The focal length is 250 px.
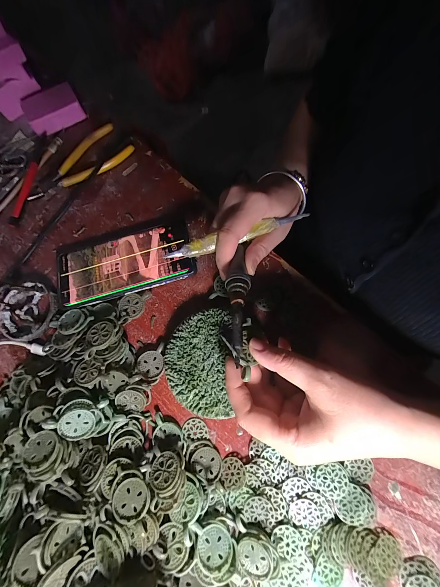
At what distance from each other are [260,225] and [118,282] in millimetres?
169

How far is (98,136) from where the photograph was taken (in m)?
0.36

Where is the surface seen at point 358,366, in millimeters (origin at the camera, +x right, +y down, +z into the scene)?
(135, 71, 248)

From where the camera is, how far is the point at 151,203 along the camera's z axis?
0.33m

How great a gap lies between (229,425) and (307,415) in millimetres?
98

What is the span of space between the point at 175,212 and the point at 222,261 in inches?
4.90

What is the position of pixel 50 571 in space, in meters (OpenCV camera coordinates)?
(-0.121, 0.198, 0.180)

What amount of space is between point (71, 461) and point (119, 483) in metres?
0.04

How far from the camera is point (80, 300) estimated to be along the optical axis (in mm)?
286

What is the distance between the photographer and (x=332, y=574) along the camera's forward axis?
0.20 m

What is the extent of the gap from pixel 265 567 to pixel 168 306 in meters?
0.24

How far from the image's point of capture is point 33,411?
227 mm

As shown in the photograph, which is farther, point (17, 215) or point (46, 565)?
point (17, 215)

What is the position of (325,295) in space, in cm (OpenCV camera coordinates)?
(11.6, 0.2, 27.6)

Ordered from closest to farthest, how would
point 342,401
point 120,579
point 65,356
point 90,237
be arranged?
point 342,401
point 120,579
point 65,356
point 90,237

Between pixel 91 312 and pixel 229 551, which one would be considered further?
pixel 91 312

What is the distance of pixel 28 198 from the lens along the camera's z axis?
1.123 ft

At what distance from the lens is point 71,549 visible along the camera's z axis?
0.20 metres

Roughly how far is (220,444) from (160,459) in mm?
56

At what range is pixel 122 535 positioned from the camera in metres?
0.20

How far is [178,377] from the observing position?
241 millimetres

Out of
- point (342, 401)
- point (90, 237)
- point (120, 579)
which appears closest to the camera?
point (342, 401)

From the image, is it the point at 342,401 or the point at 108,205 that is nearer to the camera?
the point at 342,401
